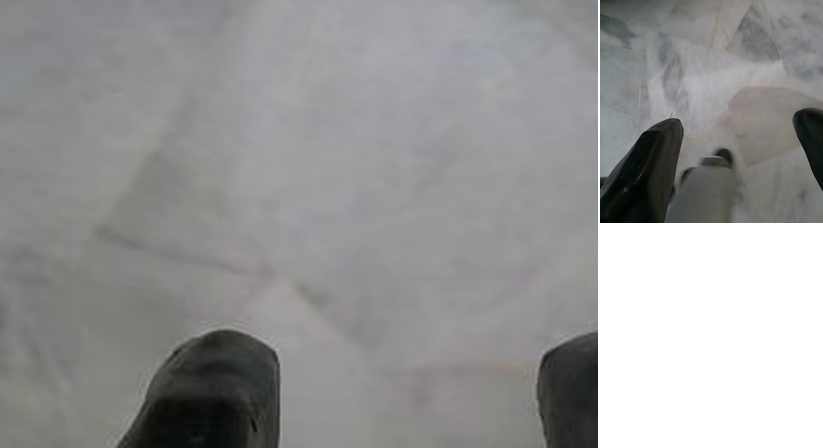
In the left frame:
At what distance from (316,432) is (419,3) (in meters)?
0.34

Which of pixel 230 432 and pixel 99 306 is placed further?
pixel 99 306

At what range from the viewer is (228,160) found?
2.159ft

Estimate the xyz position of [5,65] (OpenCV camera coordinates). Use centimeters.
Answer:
(-23.7, -12.6, 69.8)

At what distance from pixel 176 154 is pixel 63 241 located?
118mm

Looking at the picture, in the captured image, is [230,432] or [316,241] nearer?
[230,432]

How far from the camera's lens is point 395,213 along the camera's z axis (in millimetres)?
634

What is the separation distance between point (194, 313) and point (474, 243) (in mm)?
228

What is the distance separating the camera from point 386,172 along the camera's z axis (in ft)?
2.09

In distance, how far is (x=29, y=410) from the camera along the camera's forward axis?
2.275 feet

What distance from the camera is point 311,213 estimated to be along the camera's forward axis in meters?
0.65

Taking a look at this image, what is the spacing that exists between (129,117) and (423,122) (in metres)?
0.23

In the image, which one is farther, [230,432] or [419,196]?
[419,196]

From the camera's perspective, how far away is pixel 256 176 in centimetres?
65.4

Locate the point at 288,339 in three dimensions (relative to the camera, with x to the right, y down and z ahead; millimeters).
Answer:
(-7, 93, 645)

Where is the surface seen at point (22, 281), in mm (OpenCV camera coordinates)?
(-227, 49, 691)

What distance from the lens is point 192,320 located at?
65.8cm

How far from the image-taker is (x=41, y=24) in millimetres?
691

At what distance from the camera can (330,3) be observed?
65.0 centimetres

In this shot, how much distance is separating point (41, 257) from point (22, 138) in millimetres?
98

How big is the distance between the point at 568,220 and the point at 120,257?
0.35m
